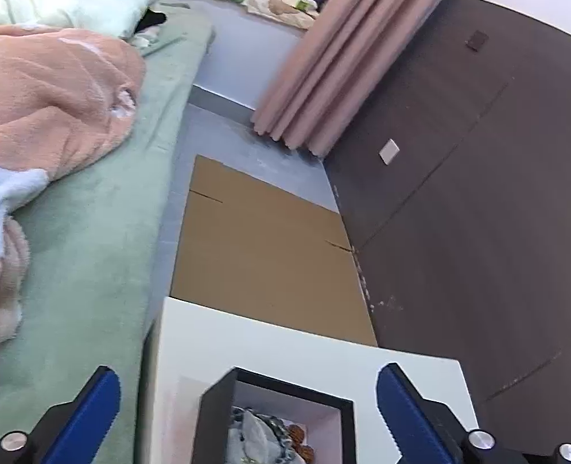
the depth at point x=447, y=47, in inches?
around 49.4 in
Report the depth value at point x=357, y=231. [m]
around 1.452 m
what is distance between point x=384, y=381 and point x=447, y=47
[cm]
around 158.3 cm
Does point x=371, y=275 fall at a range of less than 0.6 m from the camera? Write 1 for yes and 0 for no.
0
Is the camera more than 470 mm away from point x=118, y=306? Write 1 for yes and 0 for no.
0
